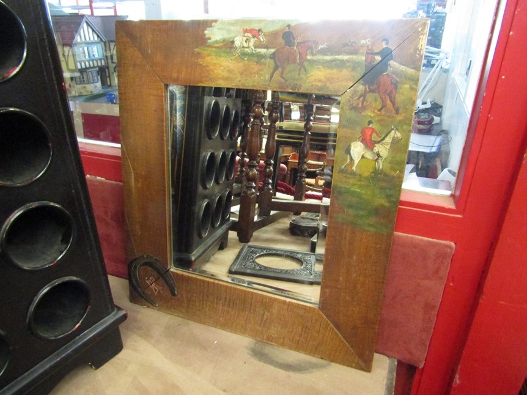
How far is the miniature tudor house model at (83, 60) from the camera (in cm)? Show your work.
Opposite edges: (87, 15), (87, 95)
Physical size ≈ 18.3 cm
Size in the image = 95 - 15 = 80 px
Focal length ≈ 360 px
Depth = focal length · physical size / size in the image = 360 · 18.3 / 80 = 82.3 cm
